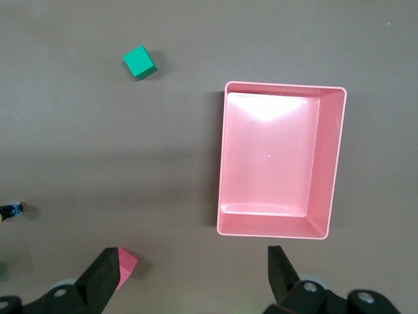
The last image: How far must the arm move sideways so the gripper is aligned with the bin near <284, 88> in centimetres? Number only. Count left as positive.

-16.8

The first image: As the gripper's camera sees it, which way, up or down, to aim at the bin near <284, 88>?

up

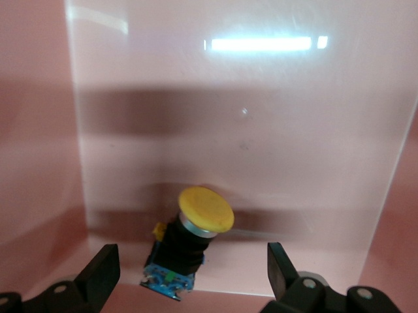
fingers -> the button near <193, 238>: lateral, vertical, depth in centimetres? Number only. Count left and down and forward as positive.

[0.0, -0.6, 0.3]

